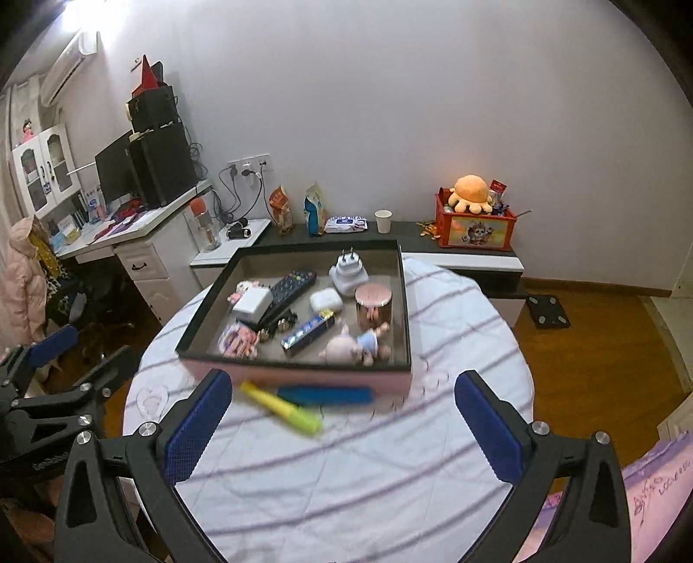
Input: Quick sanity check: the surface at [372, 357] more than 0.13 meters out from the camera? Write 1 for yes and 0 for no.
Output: 1
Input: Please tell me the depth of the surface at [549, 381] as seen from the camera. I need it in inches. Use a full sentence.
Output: Looking through the camera, the surface at [549, 381] is about 35.7 inches away.
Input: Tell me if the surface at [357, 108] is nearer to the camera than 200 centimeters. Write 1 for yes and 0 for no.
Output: 1
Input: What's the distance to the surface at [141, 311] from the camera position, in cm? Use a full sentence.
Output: The range from the camera to the surface at [141, 311] is 161.9 centimeters.
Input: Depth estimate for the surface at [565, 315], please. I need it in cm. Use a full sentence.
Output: In this image, the depth of the surface at [565, 315] is roughly 114.6 centimeters.
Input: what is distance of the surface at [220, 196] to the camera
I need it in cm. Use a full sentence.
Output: The range from the camera to the surface at [220, 196] is 128.9 centimeters.
